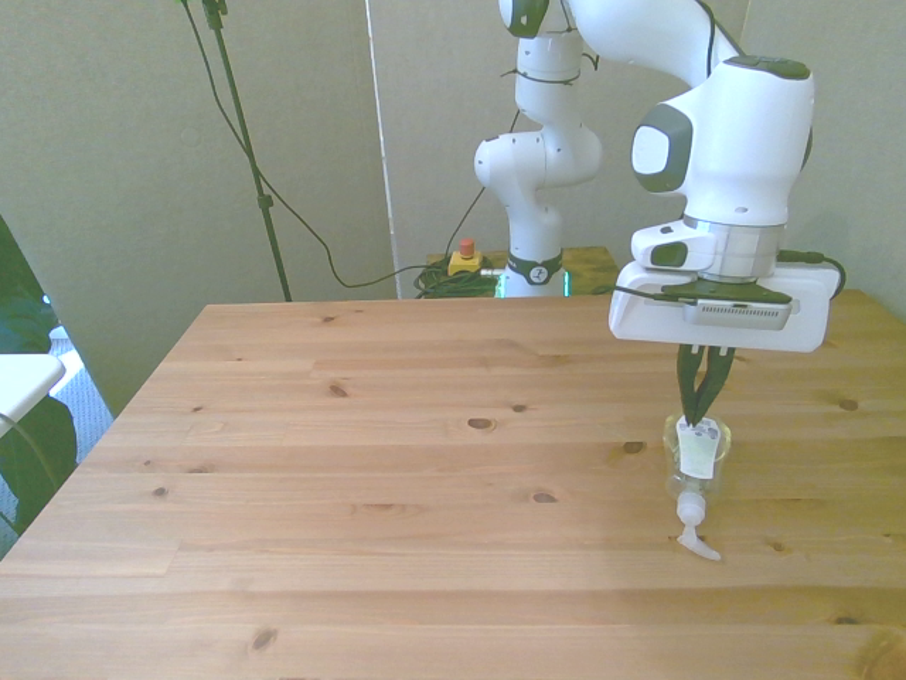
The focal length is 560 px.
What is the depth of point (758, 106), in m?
0.446
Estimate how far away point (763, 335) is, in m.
0.538
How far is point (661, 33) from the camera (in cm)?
63.5
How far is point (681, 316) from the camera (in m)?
0.545
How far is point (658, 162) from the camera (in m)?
0.533
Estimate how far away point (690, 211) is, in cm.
51.3
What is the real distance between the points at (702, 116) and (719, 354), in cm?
22.6
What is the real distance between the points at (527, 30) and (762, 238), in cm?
50.4
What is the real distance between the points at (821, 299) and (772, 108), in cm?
18.4
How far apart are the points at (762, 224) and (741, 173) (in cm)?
4.8
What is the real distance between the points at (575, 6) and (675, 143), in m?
0.273
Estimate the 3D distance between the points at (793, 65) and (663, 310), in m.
0.224
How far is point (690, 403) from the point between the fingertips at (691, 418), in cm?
2.8
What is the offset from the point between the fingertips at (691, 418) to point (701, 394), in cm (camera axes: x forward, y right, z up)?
-2.2, 0.1, 2.8
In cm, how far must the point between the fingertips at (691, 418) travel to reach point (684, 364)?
7.2
